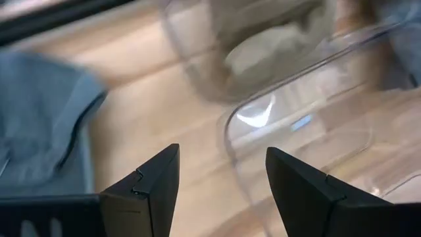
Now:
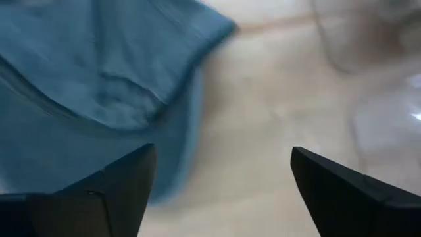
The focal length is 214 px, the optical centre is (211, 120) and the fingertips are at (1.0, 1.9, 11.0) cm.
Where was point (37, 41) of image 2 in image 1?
out of view
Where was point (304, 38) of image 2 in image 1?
[174, 77]
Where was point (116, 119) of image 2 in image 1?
[24, 174]
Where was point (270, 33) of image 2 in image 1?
[145, 78]
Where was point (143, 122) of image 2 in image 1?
[50, 171]
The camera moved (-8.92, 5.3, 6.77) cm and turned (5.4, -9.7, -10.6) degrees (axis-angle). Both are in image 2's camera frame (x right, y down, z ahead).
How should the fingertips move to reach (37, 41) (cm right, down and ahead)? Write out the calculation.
Match in image 1: out of view, so can't triangulate
Depth ≈ 21.0 cm
Right of the camera ≈ -17.4 cm
Down from the camera ≈ -7.8 cm
From the fingertips = (right, down, depth) - fingertips = (-17.4, -7.8, 21.0) - (1.0, 1.9, 11.0) = (-18.4, -9.7, 10.0) cm
Would the fingertips close on that exact spot? no
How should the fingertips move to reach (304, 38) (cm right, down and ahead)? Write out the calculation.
Match in image 1: (174, 77)
Lens distortion: small
Without the rotation = (174, 77) rotated by (-5.4, 9.7, 10.6) degrees = (217, 95)
Shift in x = 217 - 304 = -87 px
Pixels from centre = 217 - 211 = 6 px
Depth = (focal length × move right - pixels from centre × move ahead) / shift = (214 × (-8.92) - 6 × 6.77) / (-87) = (-1908.88 - 40.62) / (-87) = -1949.5 / (-87) = 22.4 cm
Right of the camera = (x - centre x) × depth / focal length = (304 - 211) × 22.4 / 214 = 9.7 cm
Down from the camera = (y - centre y) × depth / focal length = (38 - 120) × 22.4 / 214 = -8.6 cm
From the fingertips = (right, down, depth) - fingertips = (9.7, -8.6, 22.4) - (1.0, 1.9, 11.0) = (8.7, -10.5, 11.4) cm
Would the fingertips close on that exact spot? no
